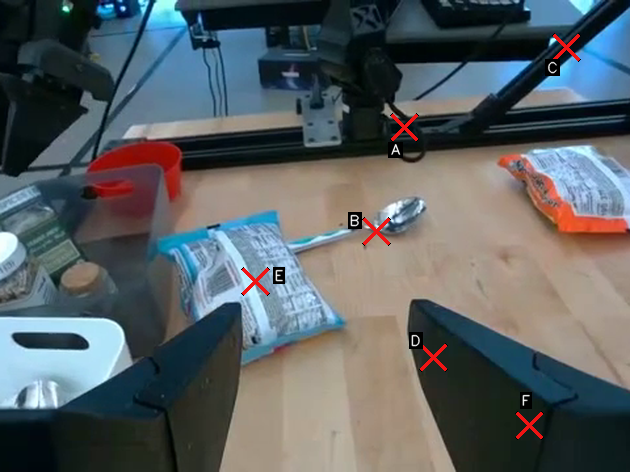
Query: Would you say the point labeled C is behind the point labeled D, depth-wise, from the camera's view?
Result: yes
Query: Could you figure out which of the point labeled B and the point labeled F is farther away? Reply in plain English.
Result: Between the point labeled B and the point labeled F, the one lying at greater depth is the point labeled B.
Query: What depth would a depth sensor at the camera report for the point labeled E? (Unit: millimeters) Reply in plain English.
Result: The distance between the lens and the point labeled E is 342mm.
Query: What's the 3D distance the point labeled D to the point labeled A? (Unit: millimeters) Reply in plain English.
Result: Straight-line distance, the point labeled D to the point labeled A: 553mm.
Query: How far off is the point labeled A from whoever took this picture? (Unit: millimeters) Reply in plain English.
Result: From the lens, the point labeled A is about 607mm away.
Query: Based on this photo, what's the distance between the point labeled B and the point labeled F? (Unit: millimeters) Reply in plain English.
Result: The estimated distance from the point labeled F to the point labeled B is 393mm.
